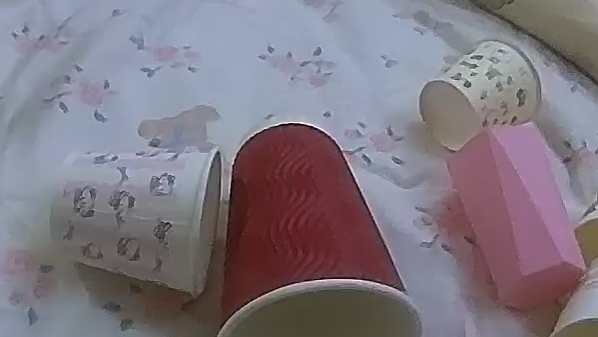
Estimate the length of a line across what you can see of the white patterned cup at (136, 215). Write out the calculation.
Physical span: about 5.9 cm
Edges: (136, 152), (136, 281)
Span in pixels = 281 - 152 = 129 px
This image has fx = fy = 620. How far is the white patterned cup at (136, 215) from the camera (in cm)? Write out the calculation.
Depth = focal length * physical span / span in pixels = 620 * 5.9 / 129 = 28.4 cm
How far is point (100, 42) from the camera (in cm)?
41.7
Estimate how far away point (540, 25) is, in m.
0.49
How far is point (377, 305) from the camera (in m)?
0.23
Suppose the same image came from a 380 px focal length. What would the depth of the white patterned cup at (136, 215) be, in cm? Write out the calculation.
Depth = focal length * physical span / span in pixels = 380 * 5.9 / 129 = 17.4 cm
